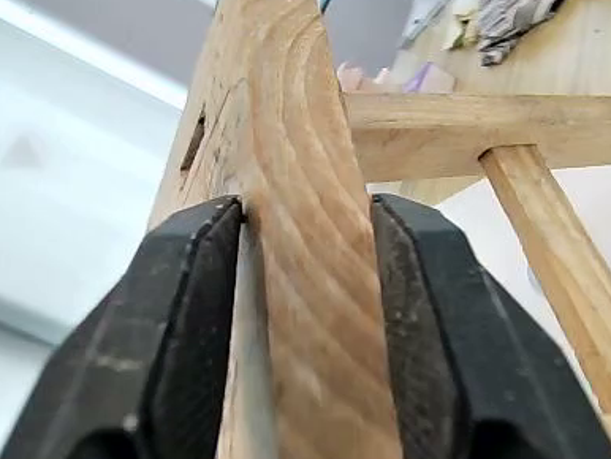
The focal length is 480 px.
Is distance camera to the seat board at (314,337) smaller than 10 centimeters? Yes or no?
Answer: Yes.
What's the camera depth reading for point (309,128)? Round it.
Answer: 11 centimeters.
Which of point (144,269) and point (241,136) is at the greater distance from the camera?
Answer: Point (241,136).
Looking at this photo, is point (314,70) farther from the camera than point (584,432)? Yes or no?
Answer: Yes.
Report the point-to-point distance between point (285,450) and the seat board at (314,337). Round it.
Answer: 2 centimeters.
